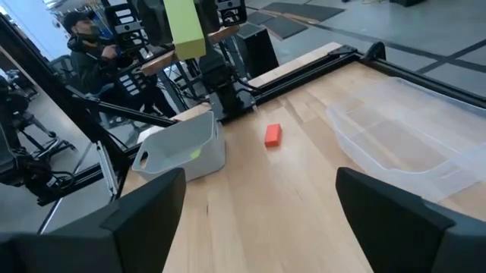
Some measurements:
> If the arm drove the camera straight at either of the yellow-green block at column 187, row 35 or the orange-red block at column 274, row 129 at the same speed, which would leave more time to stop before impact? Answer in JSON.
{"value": "the orange-red block"}
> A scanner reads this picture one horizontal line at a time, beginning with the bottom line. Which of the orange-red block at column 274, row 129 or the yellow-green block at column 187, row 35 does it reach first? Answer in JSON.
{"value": "the orange-red block"}
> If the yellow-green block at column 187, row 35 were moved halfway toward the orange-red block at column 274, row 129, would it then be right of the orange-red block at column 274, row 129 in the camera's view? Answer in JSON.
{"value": "no"}
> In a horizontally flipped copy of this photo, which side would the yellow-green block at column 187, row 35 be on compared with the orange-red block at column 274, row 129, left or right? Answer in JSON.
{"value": "right"}
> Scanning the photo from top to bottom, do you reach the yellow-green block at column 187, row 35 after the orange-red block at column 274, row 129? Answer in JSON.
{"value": "no"}
